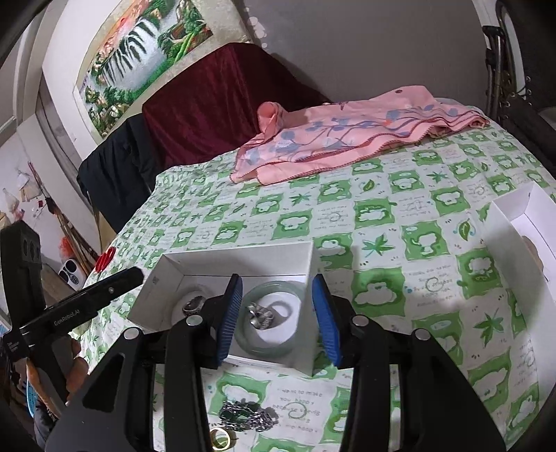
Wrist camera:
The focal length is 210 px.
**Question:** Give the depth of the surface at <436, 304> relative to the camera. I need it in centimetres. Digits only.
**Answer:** 12

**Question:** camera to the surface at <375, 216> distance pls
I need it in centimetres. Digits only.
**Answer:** 21

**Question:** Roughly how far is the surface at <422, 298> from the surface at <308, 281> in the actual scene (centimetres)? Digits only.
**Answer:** 9

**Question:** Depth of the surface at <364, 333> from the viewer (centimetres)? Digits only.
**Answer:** 7

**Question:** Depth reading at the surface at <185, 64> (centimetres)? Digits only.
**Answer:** 55

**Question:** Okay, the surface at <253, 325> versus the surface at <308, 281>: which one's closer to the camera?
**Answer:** surface at <308, 281>

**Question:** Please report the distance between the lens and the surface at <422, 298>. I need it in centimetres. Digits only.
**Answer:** 13

